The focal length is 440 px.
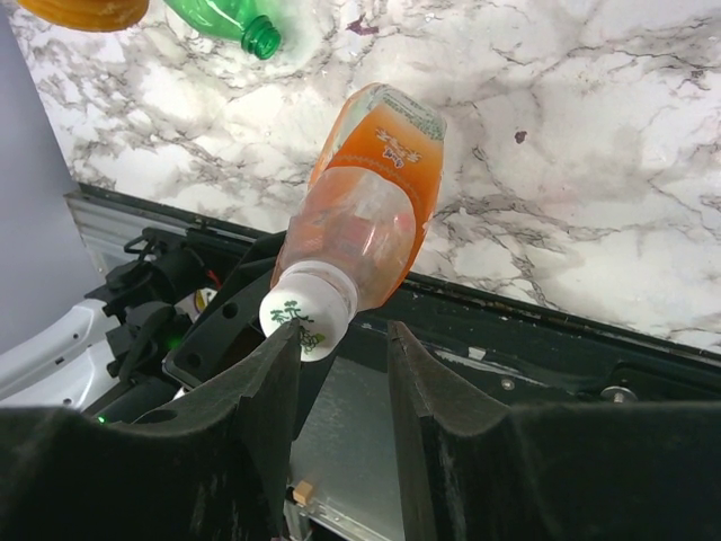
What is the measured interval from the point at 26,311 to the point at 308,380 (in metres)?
0.67

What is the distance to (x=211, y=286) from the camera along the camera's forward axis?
0.60m

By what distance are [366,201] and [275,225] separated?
0.34 meters

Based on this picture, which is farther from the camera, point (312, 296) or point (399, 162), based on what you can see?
point (399, 162)

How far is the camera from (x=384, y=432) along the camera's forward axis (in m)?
0.58

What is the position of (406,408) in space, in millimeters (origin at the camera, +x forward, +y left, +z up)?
(88, -8, -27)

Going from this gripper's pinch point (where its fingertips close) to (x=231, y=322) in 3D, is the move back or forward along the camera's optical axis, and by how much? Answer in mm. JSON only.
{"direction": "forward", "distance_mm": 96}

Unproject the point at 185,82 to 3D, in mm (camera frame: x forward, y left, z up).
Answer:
(458, 187, 199)

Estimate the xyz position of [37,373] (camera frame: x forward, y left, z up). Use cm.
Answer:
(41.2, 30.9, -9.4)

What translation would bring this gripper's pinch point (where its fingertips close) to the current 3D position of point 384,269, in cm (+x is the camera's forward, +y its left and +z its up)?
(2.8, -1.4, 2.1)

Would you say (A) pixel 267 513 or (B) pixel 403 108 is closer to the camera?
(A) pixel 267 513

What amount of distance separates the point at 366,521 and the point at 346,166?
72.2 cm

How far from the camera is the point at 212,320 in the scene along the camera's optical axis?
243 millimetres

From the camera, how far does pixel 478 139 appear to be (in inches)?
13.23

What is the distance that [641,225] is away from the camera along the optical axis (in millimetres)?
308

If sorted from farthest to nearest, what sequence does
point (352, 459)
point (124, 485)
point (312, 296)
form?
point (352, 459), point (312, 296), point (124, 485)

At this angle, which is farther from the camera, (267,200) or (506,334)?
(267,200)

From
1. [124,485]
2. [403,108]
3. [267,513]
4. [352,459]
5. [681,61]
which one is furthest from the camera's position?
[352,459]

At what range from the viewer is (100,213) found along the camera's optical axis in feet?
2.23

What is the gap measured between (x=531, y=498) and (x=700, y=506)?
11mm

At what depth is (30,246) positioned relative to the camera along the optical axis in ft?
2.24

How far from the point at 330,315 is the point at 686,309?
302 mm

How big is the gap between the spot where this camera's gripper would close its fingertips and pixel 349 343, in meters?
0.38

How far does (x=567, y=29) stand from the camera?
0.899ft

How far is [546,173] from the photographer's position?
32.3 cm

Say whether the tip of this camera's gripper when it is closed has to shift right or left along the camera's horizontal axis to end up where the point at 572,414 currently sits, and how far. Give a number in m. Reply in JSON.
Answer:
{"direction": "right", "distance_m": 0.022}

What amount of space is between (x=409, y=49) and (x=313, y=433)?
1.822 feet
